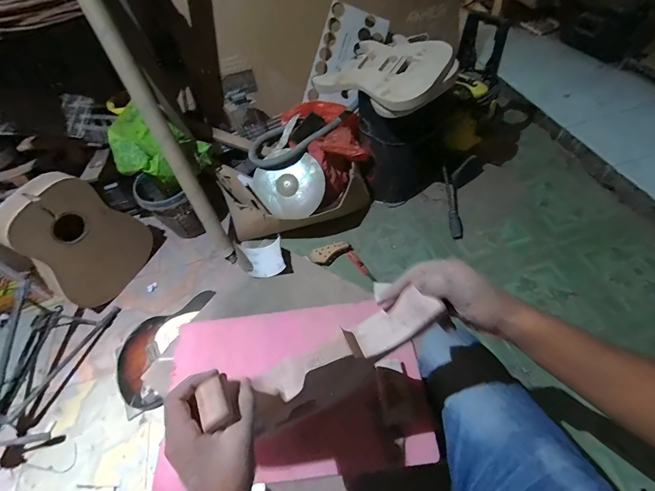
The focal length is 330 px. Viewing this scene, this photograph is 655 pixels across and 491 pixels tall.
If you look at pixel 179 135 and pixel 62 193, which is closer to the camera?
pixel 62 193

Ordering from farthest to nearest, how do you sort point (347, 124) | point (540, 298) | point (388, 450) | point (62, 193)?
point (347, 124) > point (540, 298) > point (62, 193) > point (388, 450)

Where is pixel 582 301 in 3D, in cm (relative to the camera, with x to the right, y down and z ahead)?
(93.7, 20.4, 120.9)

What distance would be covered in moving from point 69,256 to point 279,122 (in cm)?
95.9

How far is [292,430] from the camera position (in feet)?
2.012

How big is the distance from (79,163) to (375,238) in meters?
1.277

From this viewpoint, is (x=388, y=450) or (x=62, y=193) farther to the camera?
(x=62, y=193)

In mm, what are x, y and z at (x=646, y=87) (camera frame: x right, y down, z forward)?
(1553, -769, 1604)

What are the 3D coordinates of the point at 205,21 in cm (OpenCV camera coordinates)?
(-50.6, -93.3, 137.2)

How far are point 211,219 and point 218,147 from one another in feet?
1.163

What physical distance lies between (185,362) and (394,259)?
0.865m

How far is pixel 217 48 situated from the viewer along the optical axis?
144.0cm

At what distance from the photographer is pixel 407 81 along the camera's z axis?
3.297 ft

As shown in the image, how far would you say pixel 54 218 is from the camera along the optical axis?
3.549 feet

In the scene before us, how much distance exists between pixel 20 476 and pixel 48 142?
45.64 inches

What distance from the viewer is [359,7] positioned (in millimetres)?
1435

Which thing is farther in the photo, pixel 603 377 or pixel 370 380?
pixel 370 380

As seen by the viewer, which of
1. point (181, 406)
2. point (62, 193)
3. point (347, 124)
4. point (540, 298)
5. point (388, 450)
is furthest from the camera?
point (347, 124)

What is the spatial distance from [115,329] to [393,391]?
3.661 ft

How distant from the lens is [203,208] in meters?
1.264

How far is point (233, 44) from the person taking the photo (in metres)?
1.442

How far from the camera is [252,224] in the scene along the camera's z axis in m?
1.359

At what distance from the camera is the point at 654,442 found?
33.3 centimetres
